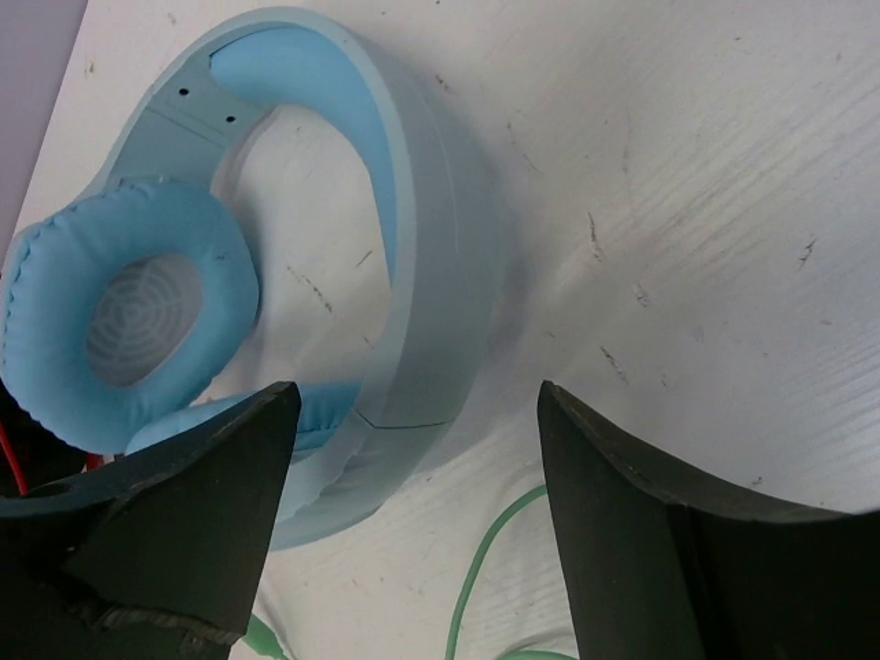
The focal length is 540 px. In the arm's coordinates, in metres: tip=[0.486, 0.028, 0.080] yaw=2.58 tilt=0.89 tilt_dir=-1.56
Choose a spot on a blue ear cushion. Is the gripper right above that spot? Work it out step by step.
Blue ear cushion: at (65, 257)
Where the gripper would land: (417, 398)
Offset right in the image ≈ -0.133 m
Offset up in the image ≈ 0.036 m
Image right, in the arm's axes = (cos(yaw), sin(yaw)) = (cos(2.58), sin(2.58)) = (-0.846, 0.533)
Image up, in the arm's axes = (-sin(yaw), cos(yaw)) = (-0.533, -0.846)
Move = offset right × image right + offset up × image up = -0.133 × (-0.846, 0.533) + 0.036 × (-0.533, -0.846) = (0.093, -0.101) m
New position = tip + move = (0.486, 0.028) + (0.093, -0.101) = (0.579, -0.073) m
Length of the move = √(0.093² + (-0.101)²) = 0.137 m
Lined up (within 0.02 m)? 0.137 ≥ 0.02, so no
